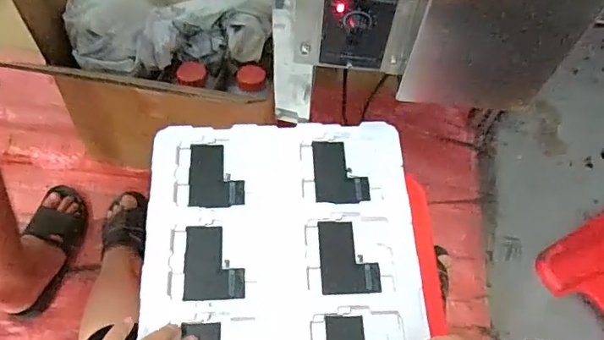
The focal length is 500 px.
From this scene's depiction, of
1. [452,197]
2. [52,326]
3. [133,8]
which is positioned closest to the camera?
[133,8]

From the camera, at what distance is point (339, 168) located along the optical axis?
581mm

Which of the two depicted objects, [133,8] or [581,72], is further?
[581,72]

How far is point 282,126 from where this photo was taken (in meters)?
0.60

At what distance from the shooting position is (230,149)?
587mm

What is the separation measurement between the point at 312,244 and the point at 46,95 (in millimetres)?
945

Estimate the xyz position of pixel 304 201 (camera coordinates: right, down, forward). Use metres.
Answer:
(0.002, 0.035, 0.559)

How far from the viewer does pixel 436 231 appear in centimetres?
106.8

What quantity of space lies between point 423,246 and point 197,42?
1.756 ft

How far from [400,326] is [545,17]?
0.33 metres

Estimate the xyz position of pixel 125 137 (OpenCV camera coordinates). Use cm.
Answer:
(-31.4, -5.8, 89.7)

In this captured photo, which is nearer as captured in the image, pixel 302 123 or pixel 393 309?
pixel 393 309

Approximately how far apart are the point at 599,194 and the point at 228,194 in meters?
0.95

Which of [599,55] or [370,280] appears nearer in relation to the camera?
[370,280]

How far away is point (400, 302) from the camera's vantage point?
51.6 centimetres

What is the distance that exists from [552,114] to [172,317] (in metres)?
0.92

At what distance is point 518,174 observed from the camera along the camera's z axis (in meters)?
1.11

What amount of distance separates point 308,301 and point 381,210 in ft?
0.42

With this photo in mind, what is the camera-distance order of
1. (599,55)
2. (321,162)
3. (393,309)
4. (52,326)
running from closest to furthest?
(393,309), (321,162), (52,326), (599,55)

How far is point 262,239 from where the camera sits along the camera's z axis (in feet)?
1.77

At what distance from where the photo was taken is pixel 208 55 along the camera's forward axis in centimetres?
86.6

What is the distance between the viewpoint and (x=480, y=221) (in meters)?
1.08

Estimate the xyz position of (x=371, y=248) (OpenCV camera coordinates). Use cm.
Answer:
(7.5, 8.4, 54.3)
